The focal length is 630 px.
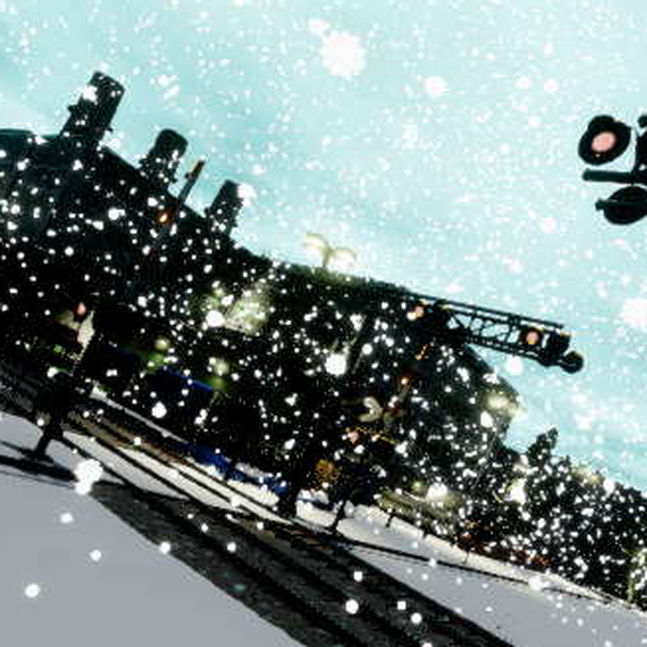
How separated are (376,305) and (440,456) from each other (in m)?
33.4

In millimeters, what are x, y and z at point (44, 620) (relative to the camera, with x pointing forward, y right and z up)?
(7067, -3092, -3349)

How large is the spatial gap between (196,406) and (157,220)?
24734 mm

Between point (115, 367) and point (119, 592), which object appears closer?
point (119, 592)

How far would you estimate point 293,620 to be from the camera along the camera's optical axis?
1048cm

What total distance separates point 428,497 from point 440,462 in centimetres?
370

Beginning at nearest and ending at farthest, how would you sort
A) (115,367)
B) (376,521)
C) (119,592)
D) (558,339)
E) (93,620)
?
(93,620) < (119,592) < (558,339) < (115,367) < (376,521)

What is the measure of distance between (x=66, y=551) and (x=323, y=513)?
18316mm

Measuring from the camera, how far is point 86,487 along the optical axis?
5544mm

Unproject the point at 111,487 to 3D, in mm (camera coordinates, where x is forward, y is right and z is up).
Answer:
(14758, -4832, -3869)

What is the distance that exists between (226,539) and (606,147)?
37.0 ft

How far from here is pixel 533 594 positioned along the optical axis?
109 ft

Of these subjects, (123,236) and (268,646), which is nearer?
(268,646)

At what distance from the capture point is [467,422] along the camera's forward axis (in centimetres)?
5499

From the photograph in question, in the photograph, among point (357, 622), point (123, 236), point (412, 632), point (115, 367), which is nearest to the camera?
point (357, 622)

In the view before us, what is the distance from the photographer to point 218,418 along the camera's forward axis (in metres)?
36.6

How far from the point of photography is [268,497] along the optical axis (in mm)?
24257

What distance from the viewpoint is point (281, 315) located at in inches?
1989

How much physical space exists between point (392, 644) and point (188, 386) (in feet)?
59.6

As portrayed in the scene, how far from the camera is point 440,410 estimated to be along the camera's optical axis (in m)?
51.5

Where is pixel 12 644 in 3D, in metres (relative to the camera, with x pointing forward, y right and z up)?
(6.28, -3.06, -3.21)

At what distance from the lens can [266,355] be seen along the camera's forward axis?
152 ft

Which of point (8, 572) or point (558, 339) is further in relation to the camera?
point (558, 339)
